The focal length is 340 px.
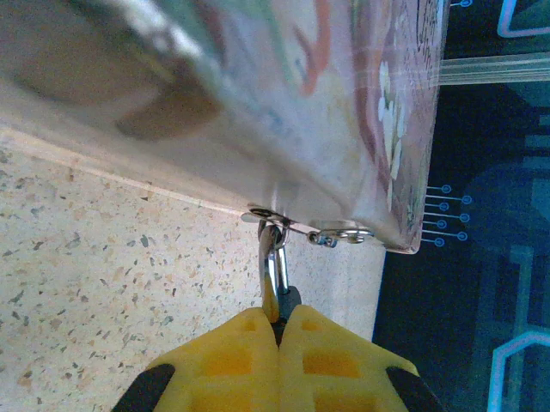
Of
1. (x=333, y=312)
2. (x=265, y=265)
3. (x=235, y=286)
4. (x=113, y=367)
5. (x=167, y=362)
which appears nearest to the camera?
(x=167, y=362)

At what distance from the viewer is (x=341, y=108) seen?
63 mm

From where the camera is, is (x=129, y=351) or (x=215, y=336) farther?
(x=129, y=351)

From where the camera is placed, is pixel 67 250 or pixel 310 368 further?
pixel 67 250

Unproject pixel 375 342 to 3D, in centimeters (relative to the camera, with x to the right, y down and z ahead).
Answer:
(20.5, 27.9, 67.4)

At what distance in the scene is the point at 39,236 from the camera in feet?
0.302

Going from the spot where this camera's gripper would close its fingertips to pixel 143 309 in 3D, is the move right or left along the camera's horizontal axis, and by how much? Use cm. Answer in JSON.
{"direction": "left", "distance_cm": 5.2}

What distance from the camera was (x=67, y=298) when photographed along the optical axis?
3.98 inches

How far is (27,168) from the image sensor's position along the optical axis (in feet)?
0.287

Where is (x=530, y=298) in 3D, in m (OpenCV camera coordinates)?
(0.451, 0.164, 0.583)

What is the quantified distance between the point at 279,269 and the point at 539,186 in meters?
0.718

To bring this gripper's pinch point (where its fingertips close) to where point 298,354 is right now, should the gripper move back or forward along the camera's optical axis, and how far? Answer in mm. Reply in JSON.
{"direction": "back", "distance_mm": 27}

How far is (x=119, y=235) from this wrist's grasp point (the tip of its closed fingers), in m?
0.064

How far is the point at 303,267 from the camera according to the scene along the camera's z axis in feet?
0.896

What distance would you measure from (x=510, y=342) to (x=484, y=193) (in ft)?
0.894

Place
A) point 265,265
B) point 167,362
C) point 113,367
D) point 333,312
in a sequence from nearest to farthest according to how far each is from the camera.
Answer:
point 167,362 < point 265,265 < point 113,367 < point 333,312

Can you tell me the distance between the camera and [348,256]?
397mm

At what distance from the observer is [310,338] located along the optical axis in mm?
73

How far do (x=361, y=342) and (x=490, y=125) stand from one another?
757mm

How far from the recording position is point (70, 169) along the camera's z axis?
9.8 cm

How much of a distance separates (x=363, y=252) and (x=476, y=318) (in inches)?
12.72

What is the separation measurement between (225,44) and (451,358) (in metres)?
0.730

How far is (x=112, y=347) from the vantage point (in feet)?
0.385

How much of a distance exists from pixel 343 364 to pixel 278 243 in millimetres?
33

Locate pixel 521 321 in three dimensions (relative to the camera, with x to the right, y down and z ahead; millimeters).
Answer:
(433, 204, 581)

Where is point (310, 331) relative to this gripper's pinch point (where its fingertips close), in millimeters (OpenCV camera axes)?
(7, -5, -16)

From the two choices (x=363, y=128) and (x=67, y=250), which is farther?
(x=67, y=250)
